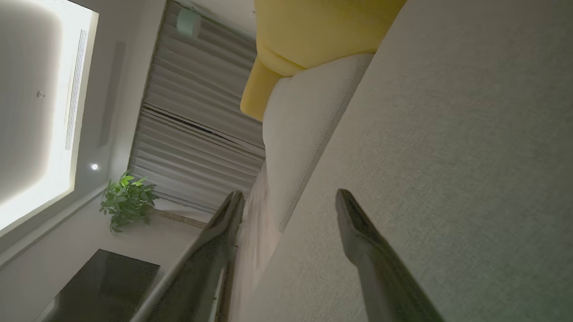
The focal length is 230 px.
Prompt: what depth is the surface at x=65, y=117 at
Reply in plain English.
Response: 2.64 m.

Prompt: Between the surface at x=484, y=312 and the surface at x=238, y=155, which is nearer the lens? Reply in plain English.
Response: The surface at x=484, y=312, it seems.

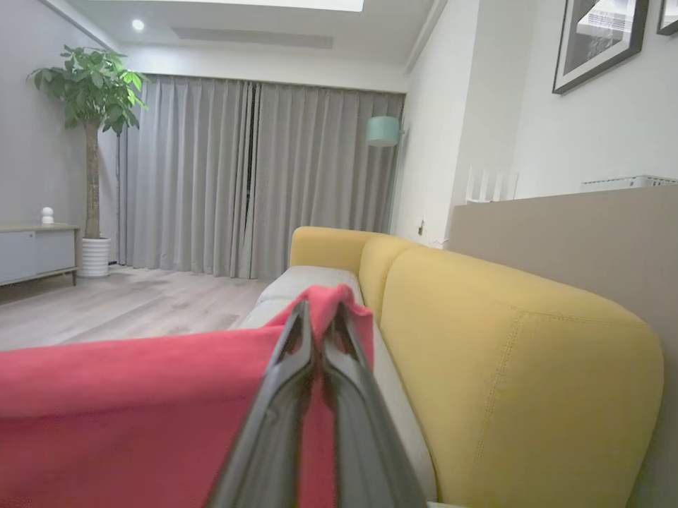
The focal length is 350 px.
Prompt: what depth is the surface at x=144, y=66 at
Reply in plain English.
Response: 3.49 m.

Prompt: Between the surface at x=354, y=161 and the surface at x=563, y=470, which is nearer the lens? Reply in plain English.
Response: The surface at x=563, y=470, it seems.

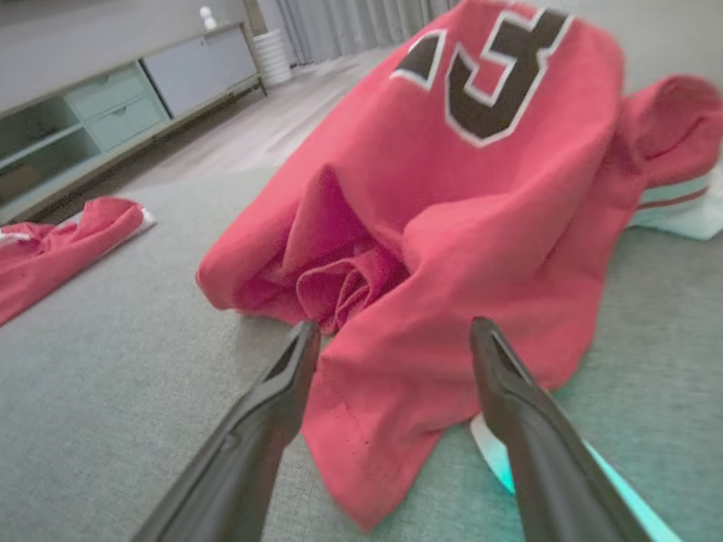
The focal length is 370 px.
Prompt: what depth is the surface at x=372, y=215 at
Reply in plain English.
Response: 0.14 m.

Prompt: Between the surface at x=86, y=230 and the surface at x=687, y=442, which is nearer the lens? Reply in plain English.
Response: The surface at x=687, y=442, it seems.

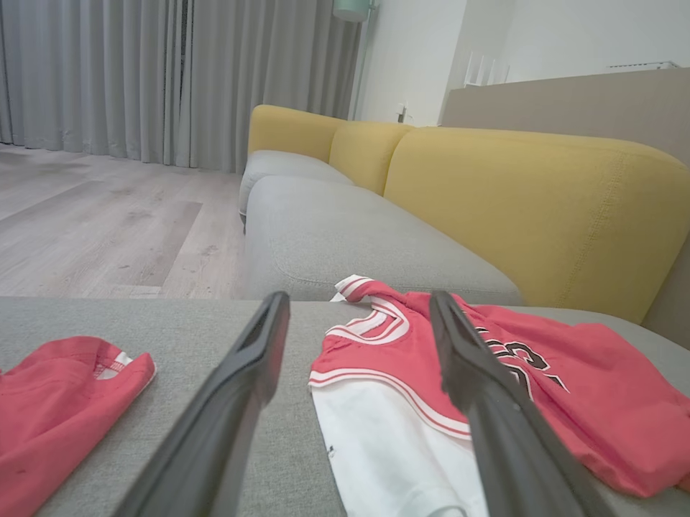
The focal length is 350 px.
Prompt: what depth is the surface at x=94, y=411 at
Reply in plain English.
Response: 0.19 m.

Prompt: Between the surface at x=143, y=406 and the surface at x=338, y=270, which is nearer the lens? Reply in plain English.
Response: The surface at x=143, y=406, it seems.

